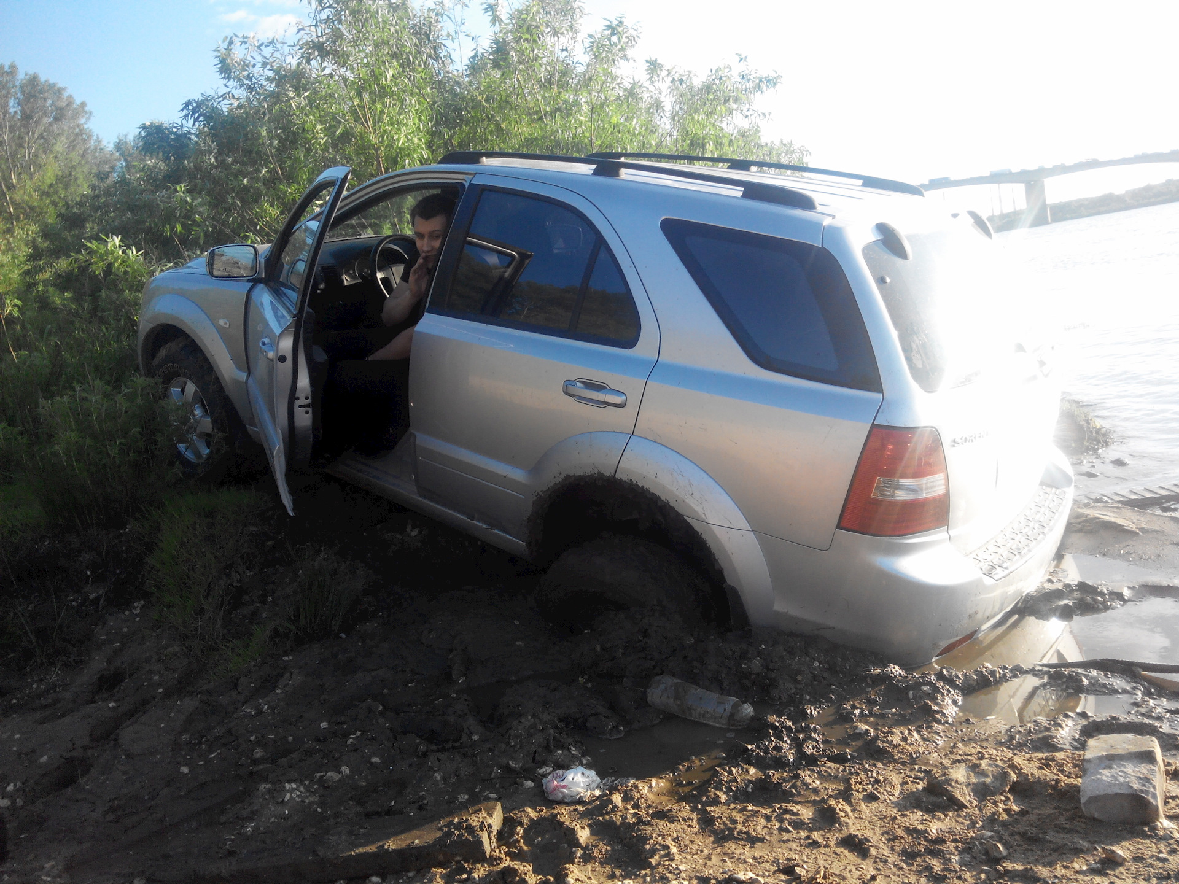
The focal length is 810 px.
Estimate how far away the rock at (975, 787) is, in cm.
233.0
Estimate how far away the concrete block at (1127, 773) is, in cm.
211.5
